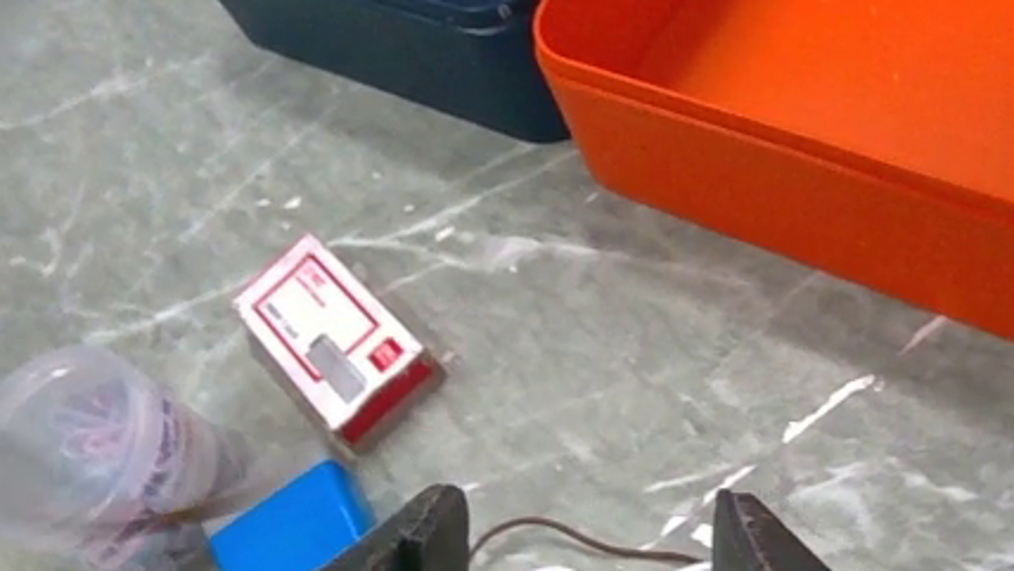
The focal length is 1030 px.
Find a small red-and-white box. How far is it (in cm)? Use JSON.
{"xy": [354, 363], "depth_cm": 31.6}
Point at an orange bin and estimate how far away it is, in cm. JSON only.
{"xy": [899, 31], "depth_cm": 33.8}
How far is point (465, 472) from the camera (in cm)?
30.6
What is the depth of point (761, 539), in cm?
11.8
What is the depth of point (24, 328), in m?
0.385
